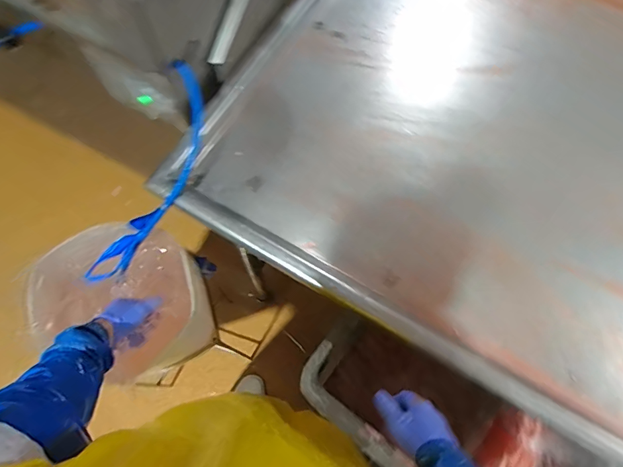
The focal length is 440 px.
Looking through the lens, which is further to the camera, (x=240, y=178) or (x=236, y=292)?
(x=236, y=292)

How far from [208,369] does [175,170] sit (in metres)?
0.908

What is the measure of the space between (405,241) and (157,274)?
18.97 inches

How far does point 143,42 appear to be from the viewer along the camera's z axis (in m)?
0.694

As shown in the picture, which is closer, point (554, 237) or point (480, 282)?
point (480, 282)

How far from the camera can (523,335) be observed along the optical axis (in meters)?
0.748

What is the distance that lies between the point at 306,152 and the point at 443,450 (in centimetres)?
54.5

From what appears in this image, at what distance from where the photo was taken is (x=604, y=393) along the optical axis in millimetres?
681

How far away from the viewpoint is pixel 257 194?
839 millimetres

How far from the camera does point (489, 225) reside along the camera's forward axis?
83.6cm

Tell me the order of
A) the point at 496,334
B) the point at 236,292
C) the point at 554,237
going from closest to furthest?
1. the point at 496,334
2. the point at 554,237
3. the point at 236,292

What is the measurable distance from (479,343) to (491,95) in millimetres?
588

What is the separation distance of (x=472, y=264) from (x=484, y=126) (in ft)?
1.217

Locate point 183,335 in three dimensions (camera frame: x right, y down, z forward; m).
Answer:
(-0.259, 0.205, 0.892)

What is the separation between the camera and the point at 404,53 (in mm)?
1024

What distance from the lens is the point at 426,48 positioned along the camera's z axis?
1.038 meters

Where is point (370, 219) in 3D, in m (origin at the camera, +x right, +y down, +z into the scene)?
(0.110, -0.027, 0.827)

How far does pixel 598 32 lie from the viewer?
1.063m

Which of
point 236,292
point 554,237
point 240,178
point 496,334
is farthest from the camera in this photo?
point 236,292

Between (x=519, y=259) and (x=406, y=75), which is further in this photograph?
(x=406, y=75)

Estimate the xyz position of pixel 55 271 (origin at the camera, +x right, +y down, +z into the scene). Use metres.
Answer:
(-0.493, 0.073, 0.852)

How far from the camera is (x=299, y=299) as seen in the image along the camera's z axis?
1518 millimetres

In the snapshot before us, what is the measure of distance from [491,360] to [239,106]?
0.652 metres
